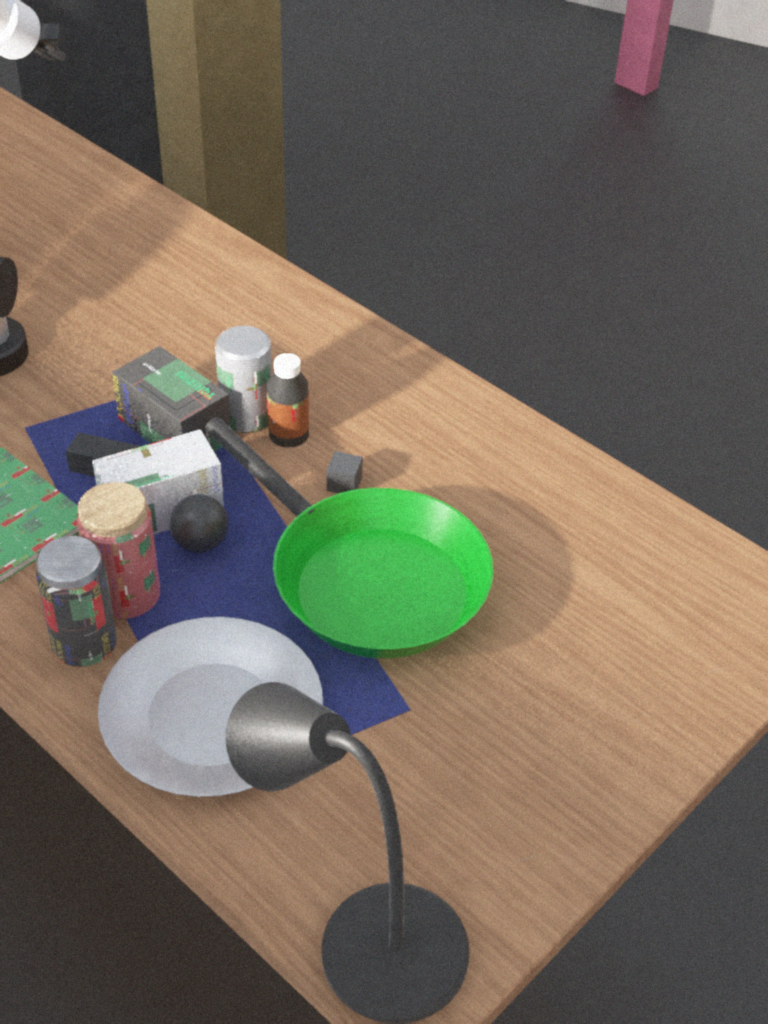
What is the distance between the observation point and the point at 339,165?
353.2 centimetres

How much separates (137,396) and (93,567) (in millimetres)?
350

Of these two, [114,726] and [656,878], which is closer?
[114,726]

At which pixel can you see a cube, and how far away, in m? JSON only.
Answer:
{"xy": [344, 472], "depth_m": 1.656}

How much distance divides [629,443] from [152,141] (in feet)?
3.849

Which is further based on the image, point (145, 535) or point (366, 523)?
point (366, 523)

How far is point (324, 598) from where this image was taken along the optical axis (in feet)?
5.101

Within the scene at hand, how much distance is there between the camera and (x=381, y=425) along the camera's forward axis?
1.770 meters

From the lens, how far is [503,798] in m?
1.383

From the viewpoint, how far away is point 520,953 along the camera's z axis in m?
1.268

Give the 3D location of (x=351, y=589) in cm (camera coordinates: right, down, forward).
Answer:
(-3.6, 8.6, 156.5)

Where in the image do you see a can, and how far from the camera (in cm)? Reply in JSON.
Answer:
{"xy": [245, 375], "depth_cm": 168.3}

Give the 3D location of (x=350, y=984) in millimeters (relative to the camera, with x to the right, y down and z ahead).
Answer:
(-29, 410, 1223)

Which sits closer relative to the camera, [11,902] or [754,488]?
[11,902]

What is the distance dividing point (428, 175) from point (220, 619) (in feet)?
7.347

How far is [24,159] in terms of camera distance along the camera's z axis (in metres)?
2.187

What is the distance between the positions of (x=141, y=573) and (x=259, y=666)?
159 millimetres

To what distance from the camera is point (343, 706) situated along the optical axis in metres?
1.456

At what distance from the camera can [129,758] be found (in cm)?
138.0
